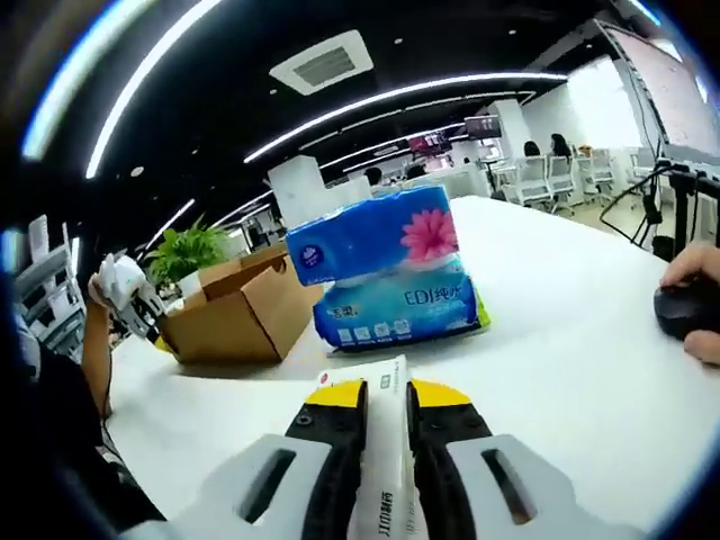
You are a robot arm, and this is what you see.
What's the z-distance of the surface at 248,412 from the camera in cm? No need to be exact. 16 centimeters
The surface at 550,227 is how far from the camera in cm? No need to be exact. 32 centimeters
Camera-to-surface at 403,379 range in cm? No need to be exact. 13 centimeters
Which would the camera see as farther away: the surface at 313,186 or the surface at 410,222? The surface at 313,186
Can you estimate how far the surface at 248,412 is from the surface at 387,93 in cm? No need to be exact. 420 centimeters
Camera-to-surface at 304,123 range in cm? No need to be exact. 319 centimeters
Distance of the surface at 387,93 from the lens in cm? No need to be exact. 302 centimeters
